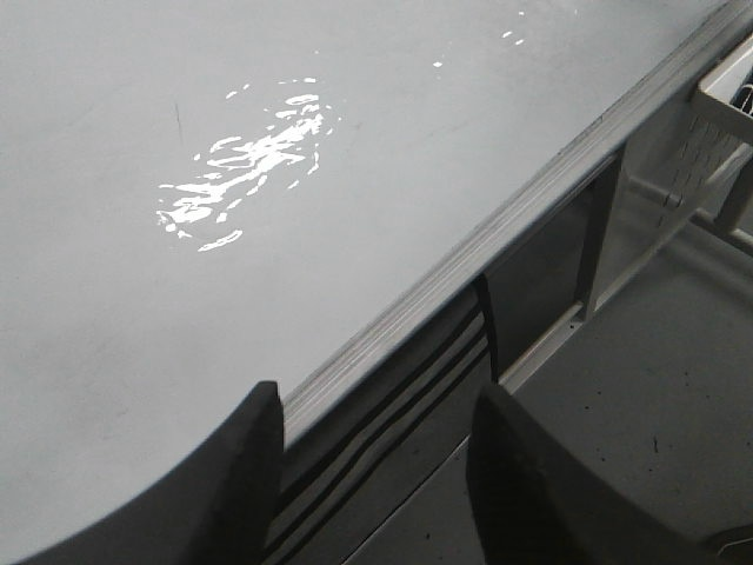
Prompt: In which direction and by how much should the end effector translate sideways to align with the large glossy white-grey whiteboard at [145, 317]? Spell it out.
Response: nine centimetres to the left

Prompt: How far must you still advance to be level with the large glossy white-grey whiteboard at [145, 317]? Spell it out.
Response: twelve centimetres

